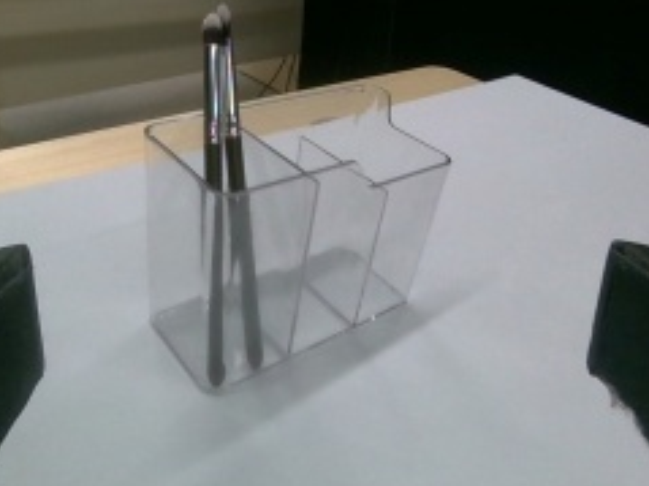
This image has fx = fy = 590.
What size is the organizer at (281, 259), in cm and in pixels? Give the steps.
True span ≈ 13.3 cm
Edges: (150, 262), (436, 207)
Span in the image = √((436 − 150)² + (262 − 207)²) = 291 px
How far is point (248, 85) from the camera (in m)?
2.110
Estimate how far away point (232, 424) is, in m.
0.240
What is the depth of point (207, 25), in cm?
23.9
